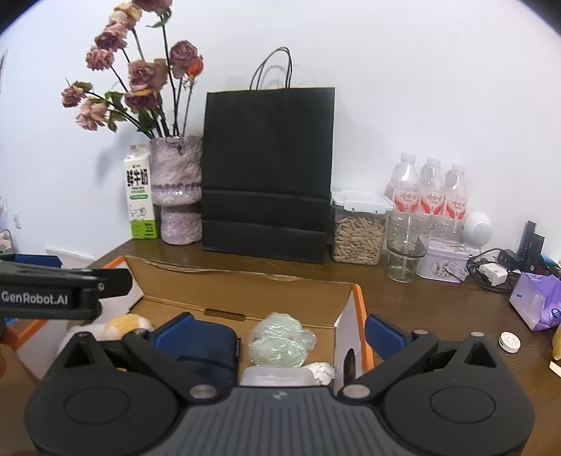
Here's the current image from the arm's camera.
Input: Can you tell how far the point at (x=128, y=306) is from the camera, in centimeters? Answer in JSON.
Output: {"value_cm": 32.3}
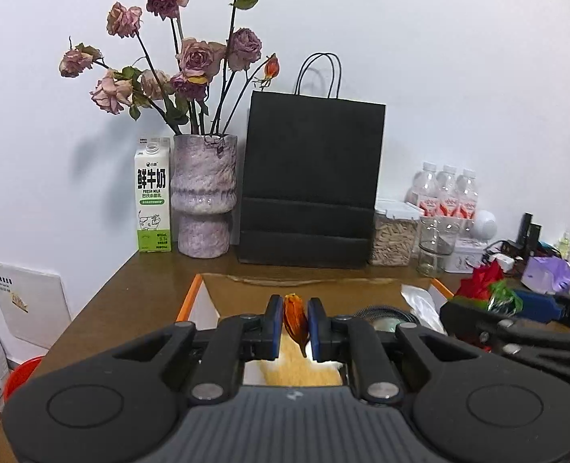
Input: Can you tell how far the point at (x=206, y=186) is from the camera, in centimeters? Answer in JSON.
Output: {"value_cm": 52.5}
